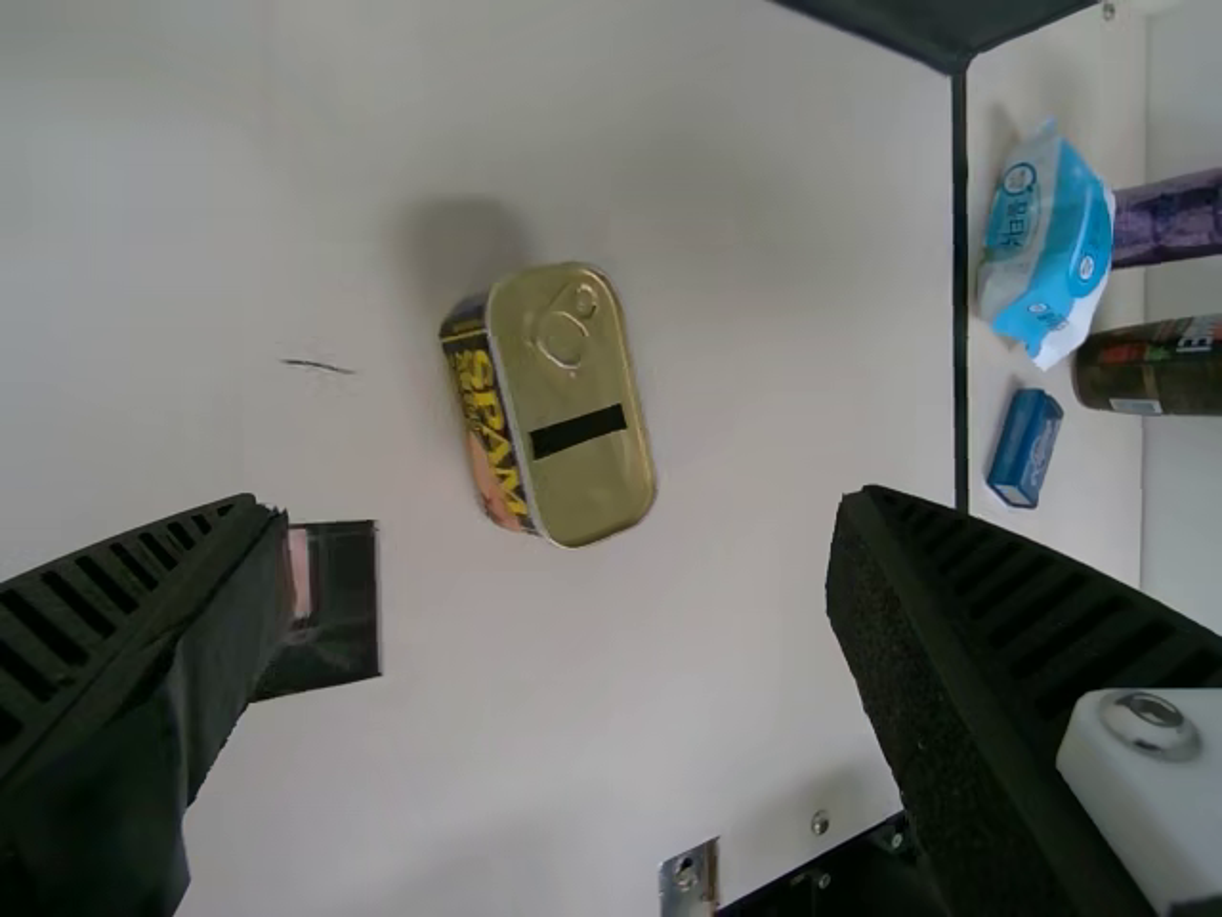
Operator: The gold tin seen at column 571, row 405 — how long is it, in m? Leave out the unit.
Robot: 0.096
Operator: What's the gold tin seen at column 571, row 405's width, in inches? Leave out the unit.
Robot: 2.6
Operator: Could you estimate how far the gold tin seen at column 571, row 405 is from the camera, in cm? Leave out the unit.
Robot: 25.7
